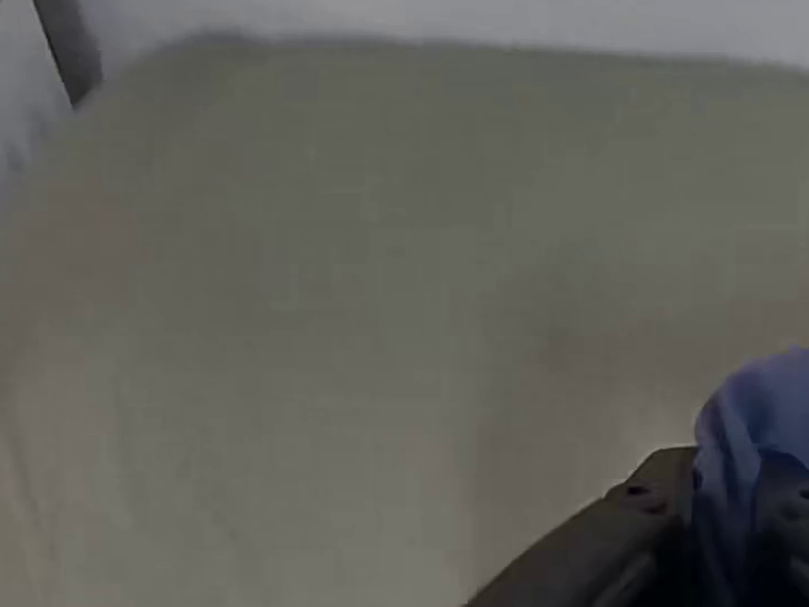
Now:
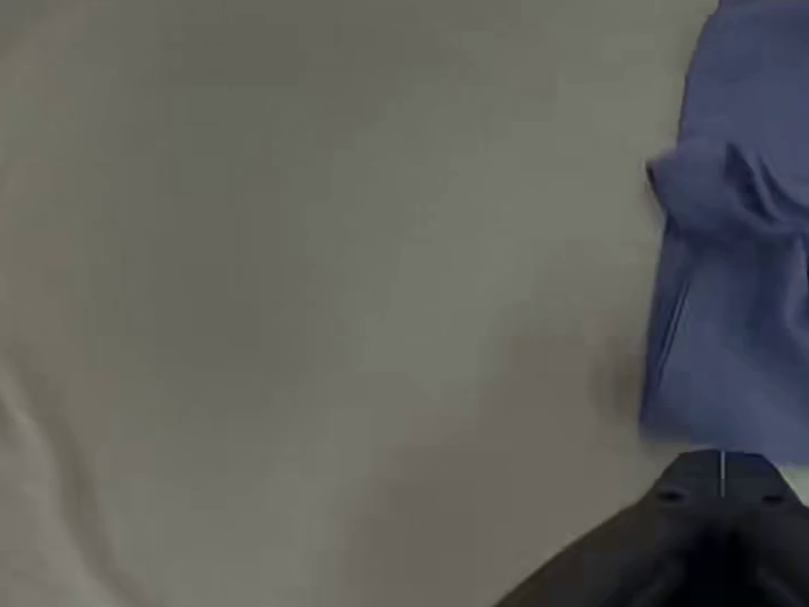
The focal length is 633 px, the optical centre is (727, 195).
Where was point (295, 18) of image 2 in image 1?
[246, 471]
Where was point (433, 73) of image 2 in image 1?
[393, 560]
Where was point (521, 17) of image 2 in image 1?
[457, 457]
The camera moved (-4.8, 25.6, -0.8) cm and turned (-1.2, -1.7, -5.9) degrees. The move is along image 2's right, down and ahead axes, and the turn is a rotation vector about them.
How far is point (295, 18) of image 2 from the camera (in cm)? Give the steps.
In image 1: (246, 471)
Lens distortion: too large to triangulate
Depth by eye ≈ 33.4 cm
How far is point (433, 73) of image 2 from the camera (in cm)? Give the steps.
In image 1: (393, 560)
Lens distortion: too large to triangulate
Depth by eye ≈ 31.9 cm
